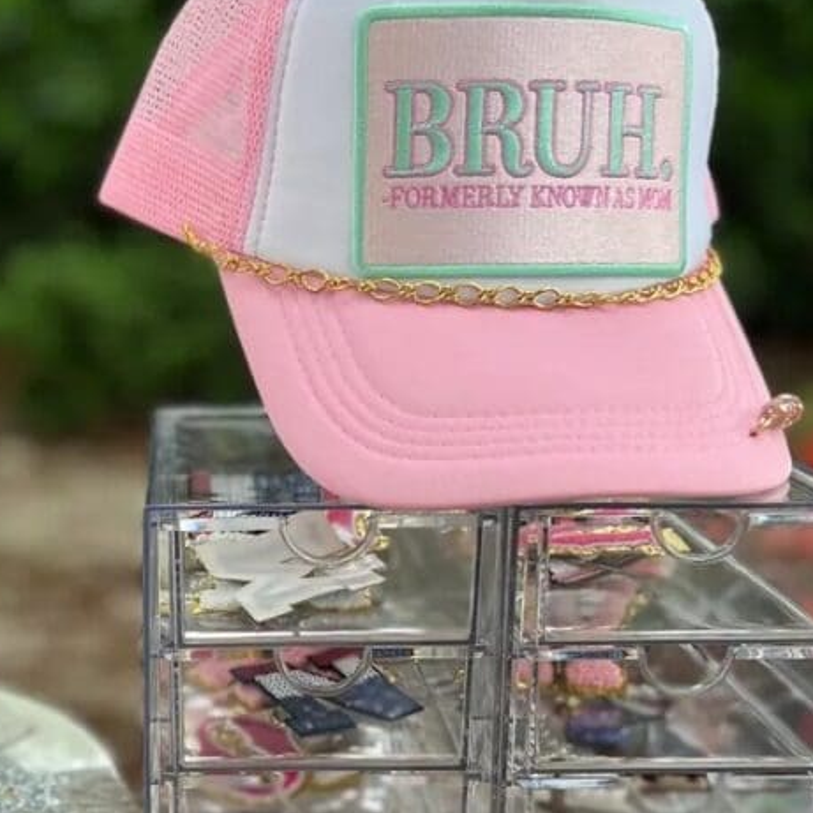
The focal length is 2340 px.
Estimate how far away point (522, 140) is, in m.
0.713
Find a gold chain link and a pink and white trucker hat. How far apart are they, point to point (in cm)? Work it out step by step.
Gold chain link: at (459, 288), depth ≈ 72.3 cm
Pink and white trucker hat: at (461, 207), depth ≈ 71.9 cm
Gap in the image plane ≈ 2.5 cm
Depth gap = 72.3 - 71.9 = 0.4 cm
Straight-line distance = sqrt(gap in the image plane^2 + depth gap^2) = sqrt(2.5^2 + 0.4^2) = 2.5 cm
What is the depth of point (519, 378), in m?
0.711
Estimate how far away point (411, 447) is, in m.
0.706
